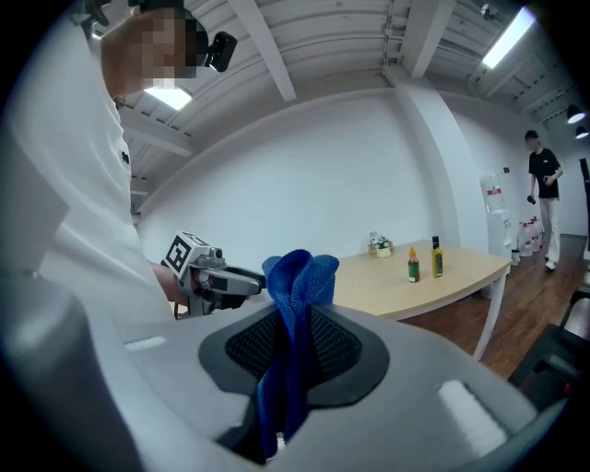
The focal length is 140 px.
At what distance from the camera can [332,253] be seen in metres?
1.443

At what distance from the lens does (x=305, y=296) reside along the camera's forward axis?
97mm

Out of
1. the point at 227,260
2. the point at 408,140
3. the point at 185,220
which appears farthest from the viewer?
the point at 185,220

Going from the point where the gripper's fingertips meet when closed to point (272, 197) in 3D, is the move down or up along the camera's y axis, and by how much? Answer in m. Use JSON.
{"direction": "up", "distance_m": 0.461}

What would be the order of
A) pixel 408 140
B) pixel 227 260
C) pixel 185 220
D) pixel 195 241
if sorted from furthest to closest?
pixel 185 220
pixel 227 260
pixel 408 140
pixel 195 241

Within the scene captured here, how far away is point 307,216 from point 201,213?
5.212 ft

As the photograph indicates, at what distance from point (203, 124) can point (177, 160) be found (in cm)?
80.8

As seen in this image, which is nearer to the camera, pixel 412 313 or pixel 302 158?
pixel 412 313

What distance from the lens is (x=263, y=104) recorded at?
55.95 inches

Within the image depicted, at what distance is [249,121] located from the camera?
154.0cm

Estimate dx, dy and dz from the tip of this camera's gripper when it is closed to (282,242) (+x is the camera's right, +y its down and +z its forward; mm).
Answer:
(-142, 59, 1464)

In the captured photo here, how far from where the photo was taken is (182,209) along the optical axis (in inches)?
77.42

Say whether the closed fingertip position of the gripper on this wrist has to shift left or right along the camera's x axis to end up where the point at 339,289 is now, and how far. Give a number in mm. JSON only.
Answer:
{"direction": "right", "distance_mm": 257}

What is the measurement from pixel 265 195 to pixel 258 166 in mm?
399

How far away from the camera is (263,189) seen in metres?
1.589

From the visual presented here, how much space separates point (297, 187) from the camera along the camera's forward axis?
4.900 ft

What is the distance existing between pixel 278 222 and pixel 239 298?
1.336 meters

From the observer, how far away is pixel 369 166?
4.250 feet

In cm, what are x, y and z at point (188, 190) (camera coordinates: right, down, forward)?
(-176.2, -70.3, 191.2)

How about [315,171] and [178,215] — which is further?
[178,215]

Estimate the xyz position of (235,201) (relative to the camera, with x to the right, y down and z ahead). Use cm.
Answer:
(-77.4, -40.8, 169.0)

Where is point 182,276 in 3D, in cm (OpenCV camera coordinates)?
(-19.0, 7.2, 19.0)

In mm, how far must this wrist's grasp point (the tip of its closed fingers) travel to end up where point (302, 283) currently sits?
22

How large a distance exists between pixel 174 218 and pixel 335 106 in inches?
119.41

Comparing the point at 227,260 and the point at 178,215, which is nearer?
the point at 227,260

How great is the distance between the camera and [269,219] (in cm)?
159.1

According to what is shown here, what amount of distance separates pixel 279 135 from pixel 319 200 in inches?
38.22
